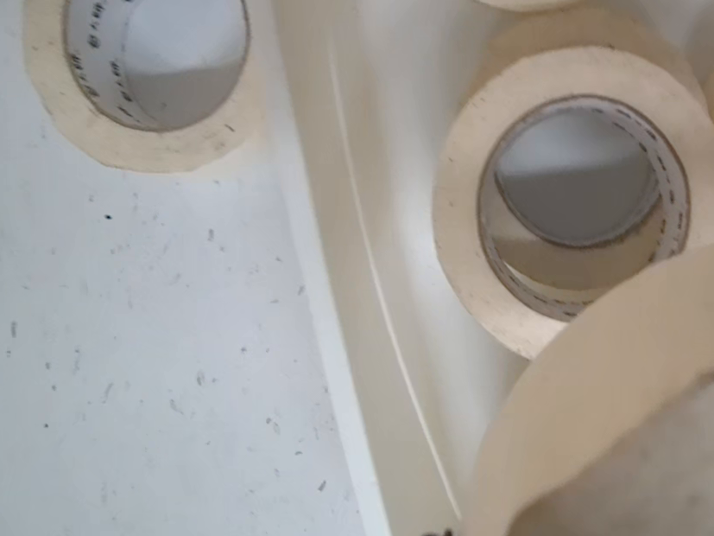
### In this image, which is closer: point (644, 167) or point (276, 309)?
Point (644, 167)

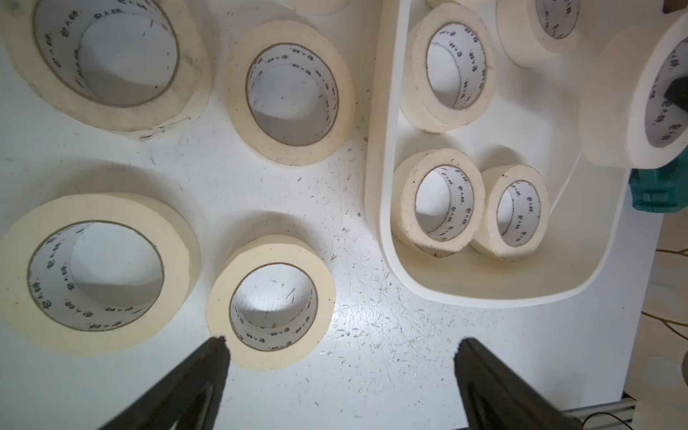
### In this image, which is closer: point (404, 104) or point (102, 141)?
Point (102, 141)

